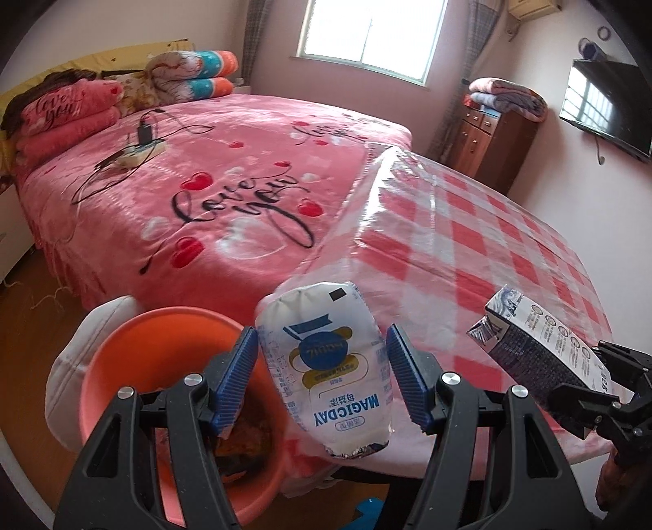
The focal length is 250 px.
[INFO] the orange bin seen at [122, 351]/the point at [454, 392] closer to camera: The point at [454, 392]
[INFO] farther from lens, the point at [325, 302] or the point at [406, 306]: The point at [406, 306]
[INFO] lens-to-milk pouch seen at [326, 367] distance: 10 centimeters
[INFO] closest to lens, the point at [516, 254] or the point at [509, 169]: The point at [516, 254]
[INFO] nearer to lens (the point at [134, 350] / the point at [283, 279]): The point at [134, 350]
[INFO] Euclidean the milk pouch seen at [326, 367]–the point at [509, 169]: 188 centimeters
